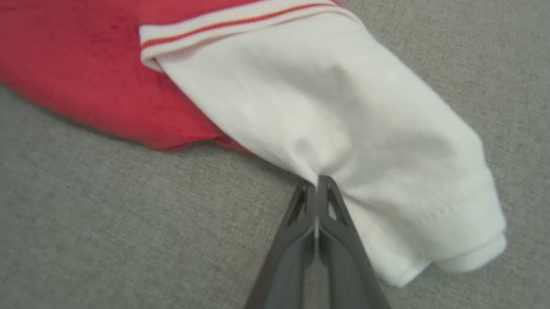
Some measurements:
length the white sleeve at column 300, row 85 please
Options: 17 centimeters | 11 centimeters

11 centimeters

Determine the physical width of the white sleeve at column 300, row 85. No need to be exact.

5 centimeters.

